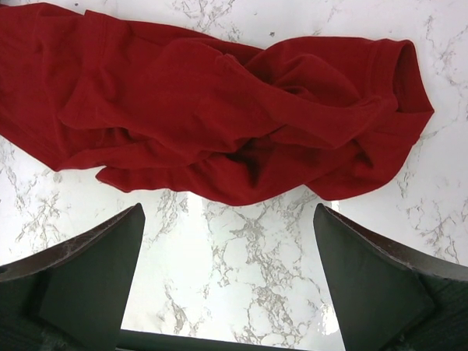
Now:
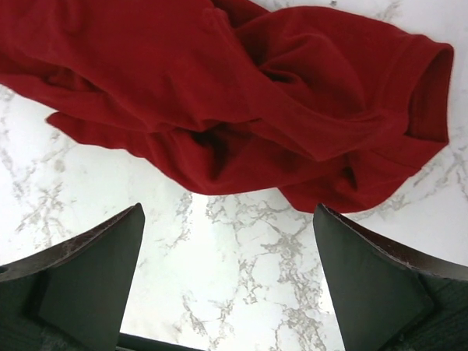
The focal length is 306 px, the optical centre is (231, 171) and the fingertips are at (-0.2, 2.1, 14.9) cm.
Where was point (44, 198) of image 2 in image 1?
[43, 207]
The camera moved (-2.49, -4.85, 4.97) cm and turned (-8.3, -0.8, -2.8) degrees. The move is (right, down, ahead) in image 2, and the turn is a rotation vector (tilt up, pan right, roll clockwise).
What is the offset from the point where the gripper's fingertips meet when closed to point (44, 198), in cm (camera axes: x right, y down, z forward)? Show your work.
Match in image 1: (43, 207)
Lens distortion: small
Corrected for the turn = (43, 207) rotated by (8.3, 0.8, 2.8) degrees = (49, 153)
Disparity in y = 153 - 198 = -45 px
Pixels from centre = 153 - 171 = -18 px
Depth = (focal length * move down - pixels from centre * move ahead) / disparity = (306 * (-4.85) - (-18) * 4.97) / (-45) = (-1484.1 - (-89.46)) / (-45) = -1394.64 / (-45) = 31.0 cm
Right of the camera ≈ -19.2 cm
Down from the camera ≈ 2.8 cm
From the fingertips = (right, down, depth) - fingertips = (-19.2, 2.8, 31.0) - (-0.2, 2.1, 14.9) = (-19.0, 0.7, 16.1) cm
Between the fingers? no
